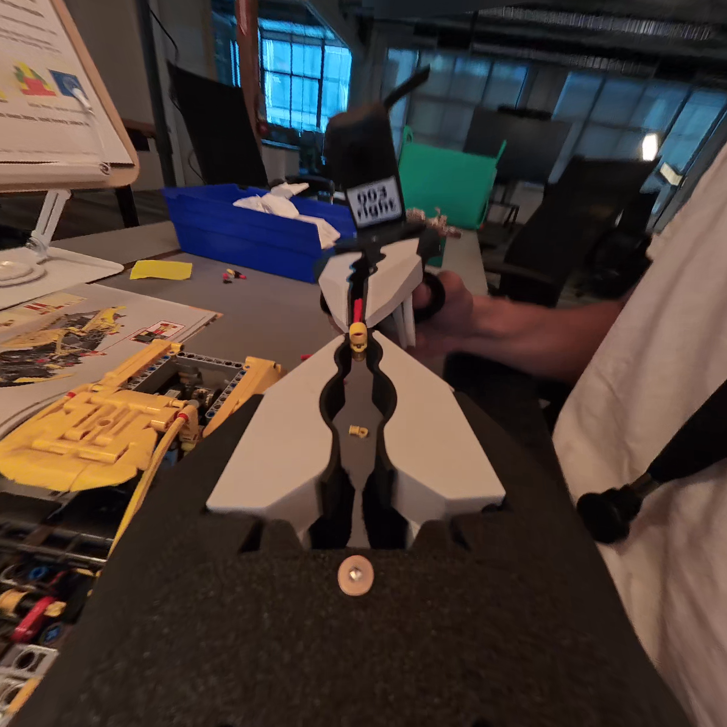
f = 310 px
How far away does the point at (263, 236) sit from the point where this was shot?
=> 0.503 meters
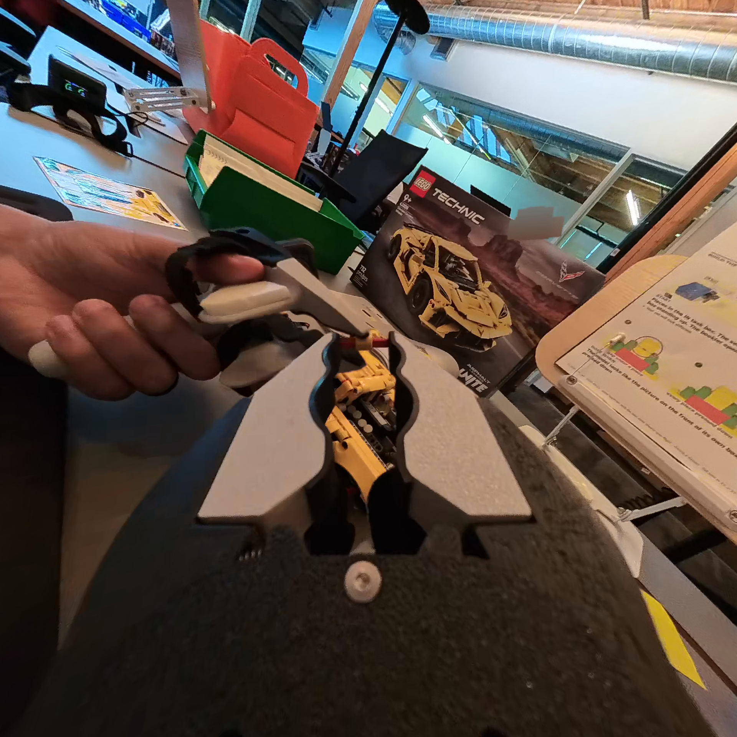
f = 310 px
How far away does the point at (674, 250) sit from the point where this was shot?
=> 2.877 meters
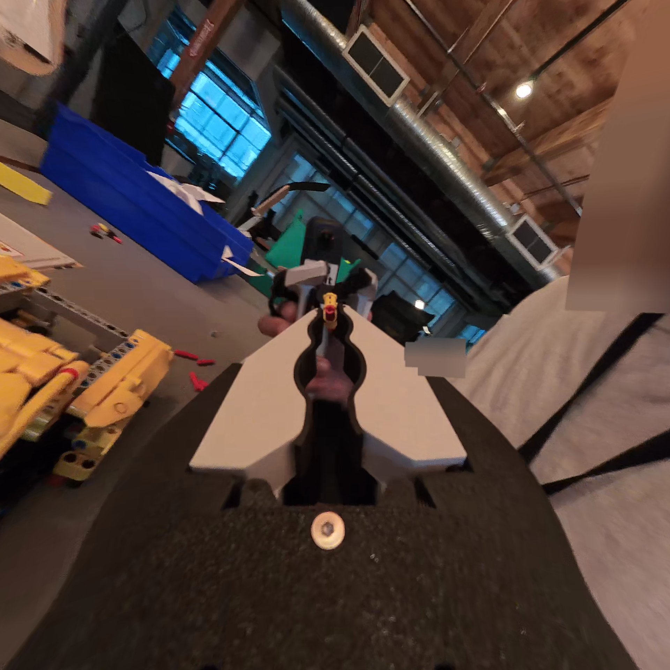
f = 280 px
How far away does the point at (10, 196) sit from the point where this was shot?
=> 0.313 meters
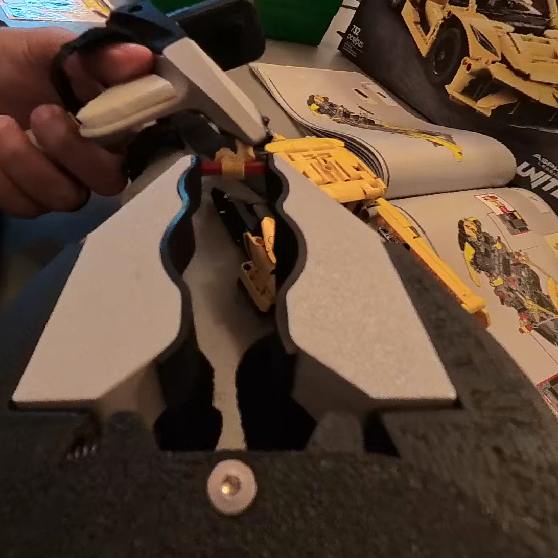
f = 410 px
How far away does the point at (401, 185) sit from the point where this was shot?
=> 0.355 meters
